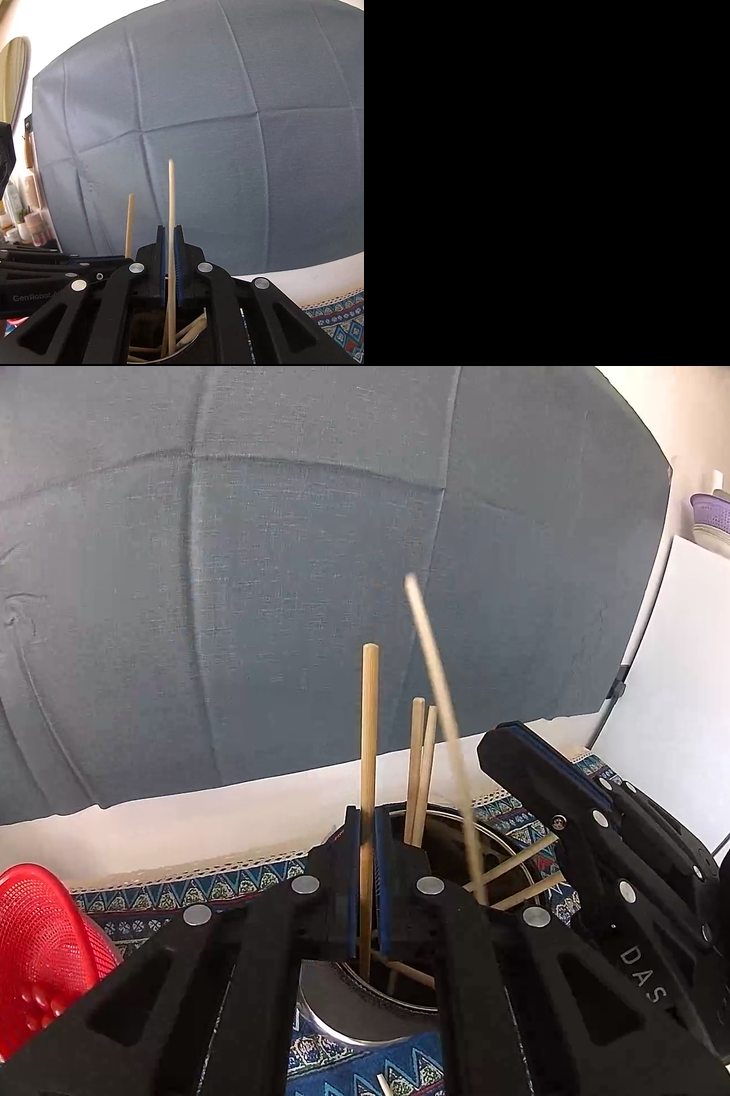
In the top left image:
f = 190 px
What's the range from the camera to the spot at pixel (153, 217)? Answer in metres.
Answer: 0.355 m or so.
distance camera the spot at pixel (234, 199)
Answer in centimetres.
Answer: I'd estimate 30.8 cm.
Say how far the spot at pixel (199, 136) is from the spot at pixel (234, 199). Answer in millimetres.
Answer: Roughly 121 mm in a straight line.
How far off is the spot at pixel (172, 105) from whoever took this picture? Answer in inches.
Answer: Depth: 12.0 in.
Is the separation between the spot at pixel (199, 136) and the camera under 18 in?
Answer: yep
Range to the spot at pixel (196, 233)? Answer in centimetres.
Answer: Close to 33.9 cm.
